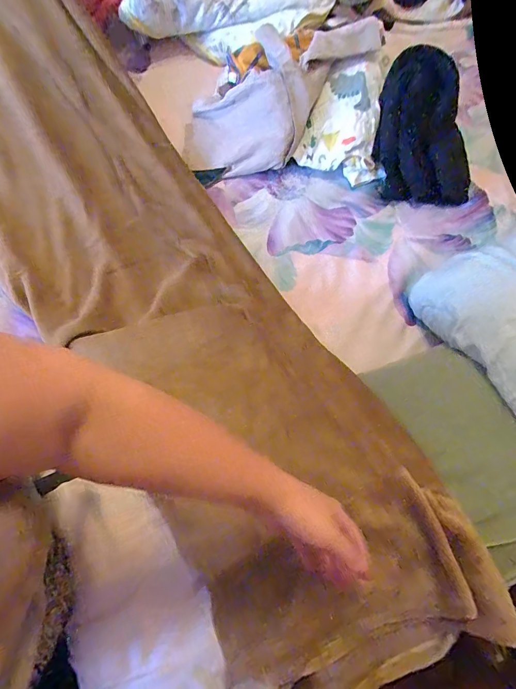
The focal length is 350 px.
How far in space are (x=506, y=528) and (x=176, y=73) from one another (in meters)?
1.157

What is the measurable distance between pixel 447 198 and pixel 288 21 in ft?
1.920

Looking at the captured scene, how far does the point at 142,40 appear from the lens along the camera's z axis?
798 millimetres

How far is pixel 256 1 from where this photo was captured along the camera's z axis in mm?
840

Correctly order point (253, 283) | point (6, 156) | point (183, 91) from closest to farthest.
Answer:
1. point (253, 283)
2. point (6, 156)
3. point (183, 91)

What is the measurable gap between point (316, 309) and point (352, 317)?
71 millimetres

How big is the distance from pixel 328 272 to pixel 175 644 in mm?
654

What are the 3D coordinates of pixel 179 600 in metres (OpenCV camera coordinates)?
(-0.112, 0.366, 0.504)

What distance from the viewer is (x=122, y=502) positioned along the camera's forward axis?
54.2 cm

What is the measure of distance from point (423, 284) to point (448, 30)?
0.820 meters

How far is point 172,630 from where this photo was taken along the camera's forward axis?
49.1 centimetres

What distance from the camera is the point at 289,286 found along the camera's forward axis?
70.3 centimetres

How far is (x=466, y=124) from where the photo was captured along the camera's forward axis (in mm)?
920

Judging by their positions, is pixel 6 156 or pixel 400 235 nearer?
pixel 400 235

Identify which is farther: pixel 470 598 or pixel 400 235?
pixel 400 235

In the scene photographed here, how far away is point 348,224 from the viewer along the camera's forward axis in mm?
739

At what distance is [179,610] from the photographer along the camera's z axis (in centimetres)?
50.0

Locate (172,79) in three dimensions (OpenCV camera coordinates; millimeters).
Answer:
(-221, -679, 904)

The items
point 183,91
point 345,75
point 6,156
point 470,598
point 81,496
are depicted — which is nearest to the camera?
point 470,598

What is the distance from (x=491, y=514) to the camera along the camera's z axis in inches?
18.21

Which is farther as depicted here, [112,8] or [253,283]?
[112,8]

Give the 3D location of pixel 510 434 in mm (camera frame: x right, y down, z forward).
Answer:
(362, 129, 506)

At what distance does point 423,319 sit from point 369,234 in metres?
0.219
